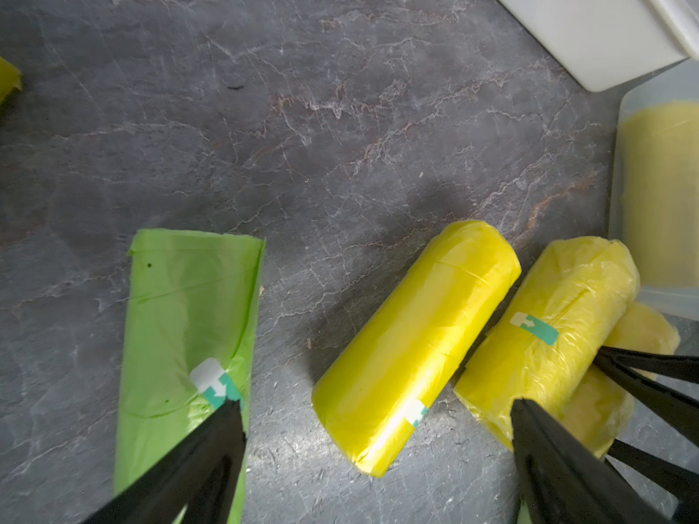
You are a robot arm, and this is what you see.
- Using pixel coordinates with the origin at the top-left corner, does the green roll at (193, 304) have a smaller x value than the yellow roll at (374, 395)?
- Yes
- Tap the yellow roll at (374, 395) on its side farthest from the green roll at (193, 304). Does it scoot right or left as the camera sees it?
- Left
